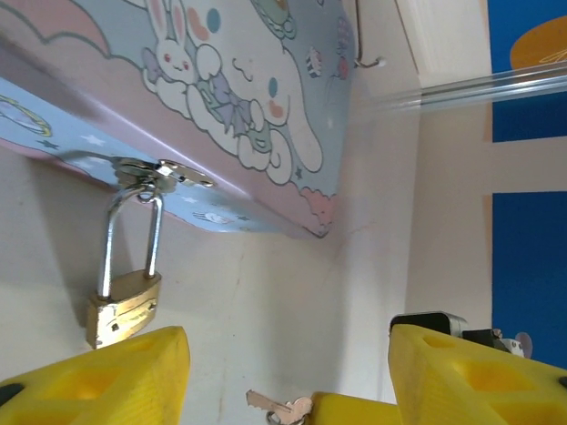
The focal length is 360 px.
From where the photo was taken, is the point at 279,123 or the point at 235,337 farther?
the point at 235,337

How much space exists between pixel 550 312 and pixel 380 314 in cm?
29.9

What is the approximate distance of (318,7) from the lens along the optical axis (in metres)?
0.172

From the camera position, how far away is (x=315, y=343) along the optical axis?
0.329 meters

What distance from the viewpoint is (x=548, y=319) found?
0.560 metres

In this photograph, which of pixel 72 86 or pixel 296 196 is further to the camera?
pixel 296 196

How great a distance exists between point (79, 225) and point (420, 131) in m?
0.775

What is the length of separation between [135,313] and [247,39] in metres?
0.121

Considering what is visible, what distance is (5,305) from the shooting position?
0.422 feet

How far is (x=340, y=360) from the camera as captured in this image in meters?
0.375

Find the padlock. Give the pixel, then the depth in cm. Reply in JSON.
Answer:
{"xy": [125, 307], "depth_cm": 14.6}

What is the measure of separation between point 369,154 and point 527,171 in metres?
0.393

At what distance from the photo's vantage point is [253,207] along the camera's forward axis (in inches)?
5.63

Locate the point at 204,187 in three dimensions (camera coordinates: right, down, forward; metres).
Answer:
(-0.028, -0.009, 0.128)

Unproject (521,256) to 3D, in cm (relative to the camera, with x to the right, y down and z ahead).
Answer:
(40.8, 7.5, 61.1)

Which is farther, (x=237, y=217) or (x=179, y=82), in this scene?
(x=237, y=217)

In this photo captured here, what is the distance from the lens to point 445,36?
66.4 centimetres

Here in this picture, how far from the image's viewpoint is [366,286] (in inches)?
17.41
